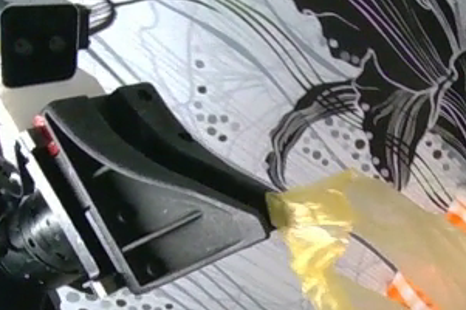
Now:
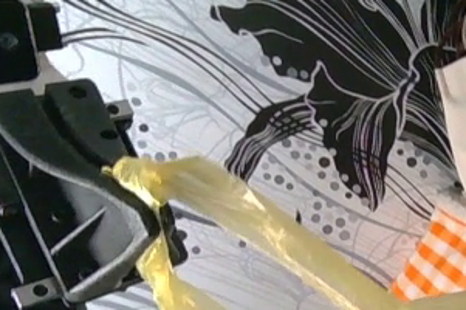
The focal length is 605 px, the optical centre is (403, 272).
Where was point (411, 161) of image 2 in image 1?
[436, 154]
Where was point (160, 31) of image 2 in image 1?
[232, 0]
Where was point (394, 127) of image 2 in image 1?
[427, 120]
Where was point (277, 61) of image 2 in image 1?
[334, 43]
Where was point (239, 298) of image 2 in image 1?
[261, 261]
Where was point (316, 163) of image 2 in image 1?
[352, 144]
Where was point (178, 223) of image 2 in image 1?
hidden
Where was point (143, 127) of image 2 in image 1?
[201, 89]
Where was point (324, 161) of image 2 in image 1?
[359, 143]
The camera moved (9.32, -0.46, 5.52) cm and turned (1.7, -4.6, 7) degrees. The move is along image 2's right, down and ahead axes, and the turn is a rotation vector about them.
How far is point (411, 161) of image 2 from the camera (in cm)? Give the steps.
Match in image 1: (436, 154)
Lens distortion: small
Without the rotation = (436, 154) rotated by (-1.7, 4.6, -7) degrees = (471, 166)
Disparity in x = 471 - 411 = 60 px
Pixels from centre = 471 - 403 = 68 px
Depth = (focal length * move right - pixels from centre * move ahead) / disparity = (605 * 9.32 - 68 * 5.52) / 60 = (5638.6 - 375.36) / 60 = 5263.24 / 60 = 87.7 cm
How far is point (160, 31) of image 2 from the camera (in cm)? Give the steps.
Match in image 1: (232, 0)
Lens distortion: small
Without the rotation = (232, 0) rotated by (-1.7, 4.6, -7) degrees = (256, 46)
Disparity in x = 256 - 160 = 96 px
Pixels from centre = 256 - 403 = -147 px
Depth = (focal length * move right - pixels from centre * move ahead) / disparity = (605 * 9.32 - (-147) * 5.52) / 96 = (5638.6 - (-811.44)) / 96 = 6450.04 / 96 = 67.2 cm
